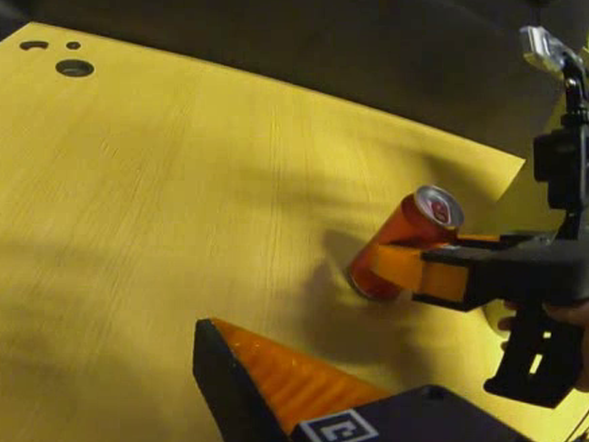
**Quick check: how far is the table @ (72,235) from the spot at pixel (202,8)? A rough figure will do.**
~43 cm

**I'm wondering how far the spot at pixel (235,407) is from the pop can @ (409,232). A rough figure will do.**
Estimated: 27 cm.

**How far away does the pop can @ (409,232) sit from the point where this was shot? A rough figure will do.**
The camera is 37 cm from the pop can @ (409,232).

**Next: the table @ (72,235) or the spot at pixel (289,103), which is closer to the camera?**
The table @ (72,235) is the nearer one.

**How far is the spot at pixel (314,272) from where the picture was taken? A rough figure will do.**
I'd estimate 42 cm.

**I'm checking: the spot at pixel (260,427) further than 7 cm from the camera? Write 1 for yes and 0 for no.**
1

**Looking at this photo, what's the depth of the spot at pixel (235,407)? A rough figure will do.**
Its depth is about 12 cm.

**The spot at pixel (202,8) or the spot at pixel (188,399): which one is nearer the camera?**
The spot at pixel (188,399).

